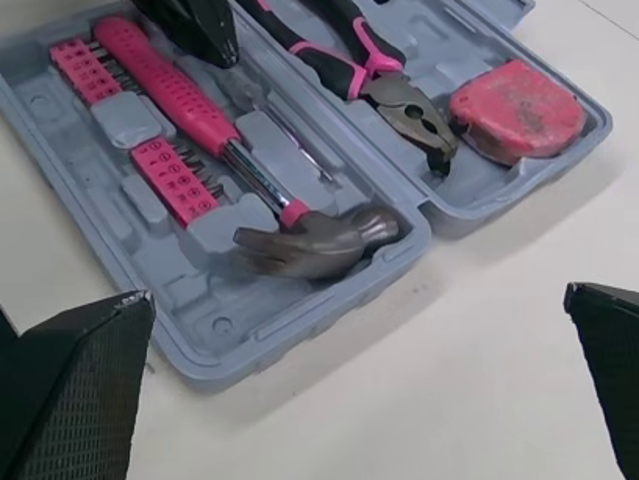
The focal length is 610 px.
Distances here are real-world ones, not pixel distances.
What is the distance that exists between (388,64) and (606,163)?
0.414 ft

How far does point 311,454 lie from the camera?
0.711 ft

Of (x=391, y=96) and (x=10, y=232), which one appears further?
(x=391, y=96)

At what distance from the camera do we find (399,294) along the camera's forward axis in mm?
261

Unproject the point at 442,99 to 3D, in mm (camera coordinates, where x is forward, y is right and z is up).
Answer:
(321, 64, 72)

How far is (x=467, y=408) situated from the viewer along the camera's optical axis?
0.235 metres

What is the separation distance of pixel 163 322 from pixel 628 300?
17.1cm

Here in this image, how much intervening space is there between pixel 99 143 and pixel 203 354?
0.377 ft

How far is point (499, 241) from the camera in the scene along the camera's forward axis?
285 millimetres

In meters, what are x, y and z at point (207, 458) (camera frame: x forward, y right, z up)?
(0.211, -0.039, -0.076)

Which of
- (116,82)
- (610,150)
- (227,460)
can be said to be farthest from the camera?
(610,150)

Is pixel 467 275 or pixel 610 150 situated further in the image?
pixel 610 150

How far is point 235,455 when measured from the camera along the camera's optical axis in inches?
8.37

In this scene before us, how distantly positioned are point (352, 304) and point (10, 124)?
0.182 meters

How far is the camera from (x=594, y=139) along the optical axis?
30.3 cm

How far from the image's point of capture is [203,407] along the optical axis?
221mm

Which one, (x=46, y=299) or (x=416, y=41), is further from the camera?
(x=416, y=41)

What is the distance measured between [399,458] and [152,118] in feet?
0.585

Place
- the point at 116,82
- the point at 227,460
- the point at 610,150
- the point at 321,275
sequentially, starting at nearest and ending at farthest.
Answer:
the point at 227,460 < the point at 321,275 < the point at 116,82 < the point at 610,150

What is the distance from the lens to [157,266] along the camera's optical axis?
0.243 meters

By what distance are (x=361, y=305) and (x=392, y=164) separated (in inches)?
2.72

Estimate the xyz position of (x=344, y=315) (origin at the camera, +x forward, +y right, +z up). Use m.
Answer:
(0.252, 0.010, -0.031)

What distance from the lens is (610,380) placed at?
9.1 centimetres
